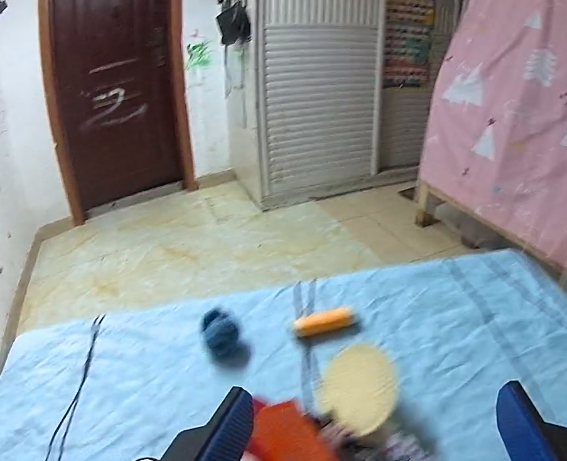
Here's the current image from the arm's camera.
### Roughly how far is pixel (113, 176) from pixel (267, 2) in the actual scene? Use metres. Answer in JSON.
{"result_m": 1.471}

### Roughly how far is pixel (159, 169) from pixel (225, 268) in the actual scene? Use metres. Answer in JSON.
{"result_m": 1.158}

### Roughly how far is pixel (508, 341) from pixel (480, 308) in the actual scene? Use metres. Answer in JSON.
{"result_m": 0.044}

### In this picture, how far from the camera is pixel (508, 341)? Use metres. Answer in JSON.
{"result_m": 0.280}

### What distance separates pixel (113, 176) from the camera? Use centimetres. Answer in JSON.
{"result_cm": 244.9}

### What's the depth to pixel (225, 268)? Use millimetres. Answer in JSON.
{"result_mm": 1786}

